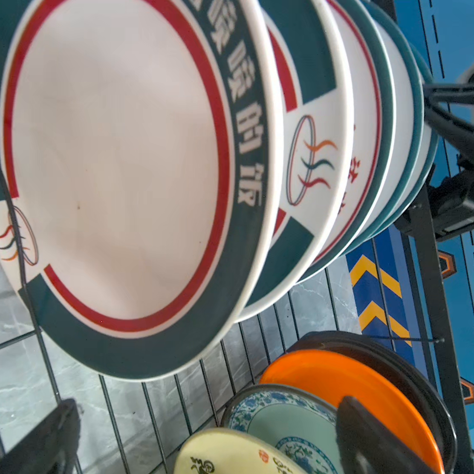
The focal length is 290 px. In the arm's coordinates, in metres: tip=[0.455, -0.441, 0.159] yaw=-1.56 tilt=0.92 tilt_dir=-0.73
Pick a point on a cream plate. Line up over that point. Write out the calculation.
Cream plate: at (233, 473)
Going straight down, the gripper lands at: (73, 358)
Error right in the picture ≈ 0.091 m
Error up in the picture ≈ -0.075 m
Picture right, in the arm's axes = (cos(yaw), sin(yaw)) = (cos(-1.56), sin(-1.56)) = (0.011, -1.000)
Picture up, in the arm's axes = (-sin(yaw), cos(yaw)) = (1.000, 0.011)
Move = error right · picture right + error up · picture up = 0.091 · (0.011, -1.000) + (-0.075) · (1.000, 0.011) = (-0.074, -0.092) m
New position = tip + move = (0.455, -0.441) + (-0.074, -0.092) = (0.381, -0.533) m
Length of the move = √((-0.074)² + (-0.092)²) = 0.118 m
Lined up already (within 0.02 m)? 0.118 ≥ 0.02, so no
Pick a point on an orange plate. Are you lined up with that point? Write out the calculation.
Orange plate: at (327, 374)
Going straight down, the gripper lands at: (73, 358)
Error right in the picture ≈ 0.162 m
Error up in the picture ≈ -0.019 m
Picture right, in the arm's axes = (cos(yaw), sin(yaw)) = (cos(-1.56), sin(-1.56)) = (0.011, -1.000)
Picture up, in the arm's axes = (-sin(yaw), cos(yaw)) = (1.000, 0.011)
Move = error right · picture right + error up · picture up = 0.162 · (0.011, -1.000) + (-0.019) · (1.000, 0.011) = (-0.017, -0.162) m
New position = tip + move = (0.455, -0.441) + (-0.017, -0.162) = (0.438, -0.603) m
Length of the move = √((-0.017)² + (-0.162)²) = 0.163 m
Lined up (within 0.02 m)? 0.163 ≥ 0.02, so no
